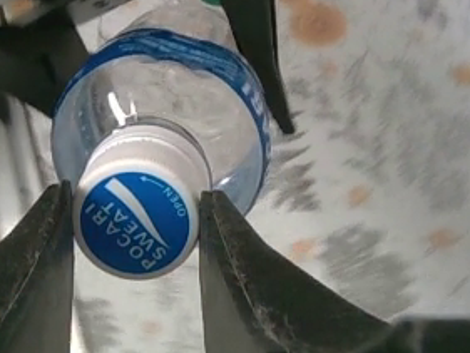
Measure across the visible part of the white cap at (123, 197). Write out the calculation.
True span: about 2.6 cm
Opposite edges: (79, 186), (196, 215)
Span in pixels = sqrt((196 - 79)^2 + (215 - 186)^2) = 121 px
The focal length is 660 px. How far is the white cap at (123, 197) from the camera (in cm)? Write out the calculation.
Distance from the camera = focal length * true span / span in pixels = 660 * 2.6 / 121 = 14.2 cm
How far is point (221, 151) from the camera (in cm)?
18.1
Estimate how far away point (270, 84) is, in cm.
25.2
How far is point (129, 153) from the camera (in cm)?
14.6
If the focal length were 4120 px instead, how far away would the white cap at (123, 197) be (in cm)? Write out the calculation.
Distance from the camera = focal length * true span / span in pixels = 4120 * 2.6 / 121 = 88.5 cm
